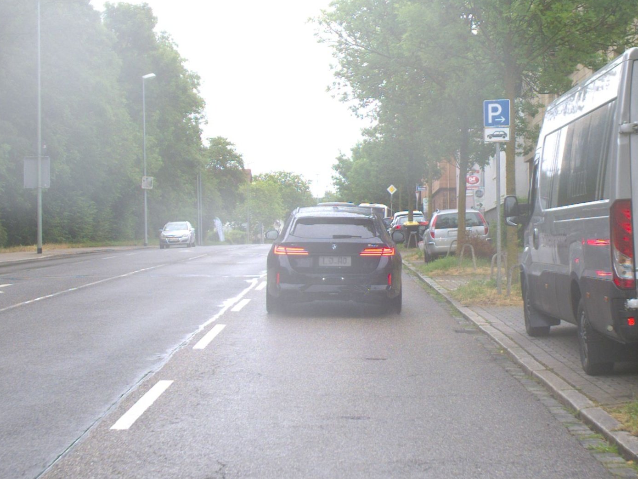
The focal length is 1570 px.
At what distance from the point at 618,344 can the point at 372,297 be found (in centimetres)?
783

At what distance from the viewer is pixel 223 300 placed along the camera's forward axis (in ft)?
81.9

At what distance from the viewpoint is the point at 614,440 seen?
10476 mm

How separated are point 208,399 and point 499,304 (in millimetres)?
12107

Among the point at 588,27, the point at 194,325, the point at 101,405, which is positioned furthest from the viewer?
the point at 588,27

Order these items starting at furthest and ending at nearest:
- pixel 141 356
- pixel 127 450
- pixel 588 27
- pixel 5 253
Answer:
pixel 5 253
pixel 588 27
pixel 141 356
pixel 127 450

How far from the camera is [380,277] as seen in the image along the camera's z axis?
20.8m

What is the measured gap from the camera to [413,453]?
32.4ft

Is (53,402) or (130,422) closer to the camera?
(130,422)

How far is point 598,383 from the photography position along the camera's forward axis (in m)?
11.9

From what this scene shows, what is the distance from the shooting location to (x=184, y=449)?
9878mm

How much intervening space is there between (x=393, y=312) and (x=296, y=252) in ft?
4.97

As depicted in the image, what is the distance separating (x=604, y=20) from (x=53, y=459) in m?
17.0

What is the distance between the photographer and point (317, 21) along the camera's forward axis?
116 feet

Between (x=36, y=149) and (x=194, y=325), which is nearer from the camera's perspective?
(x=194, y=325)

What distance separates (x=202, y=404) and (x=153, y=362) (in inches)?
119

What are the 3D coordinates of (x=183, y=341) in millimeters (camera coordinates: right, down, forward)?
(-1492, 1118, 17461)

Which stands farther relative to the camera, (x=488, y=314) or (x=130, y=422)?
(x=488, y=314)

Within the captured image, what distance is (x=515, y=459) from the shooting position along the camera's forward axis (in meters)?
9.62

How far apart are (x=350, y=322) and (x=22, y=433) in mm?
10631

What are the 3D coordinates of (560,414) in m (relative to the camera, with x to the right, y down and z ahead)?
(1.80, 1.30, 11.72)

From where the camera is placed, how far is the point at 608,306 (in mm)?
11892

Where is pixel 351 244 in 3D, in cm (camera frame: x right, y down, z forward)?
(43, 7, 2085)
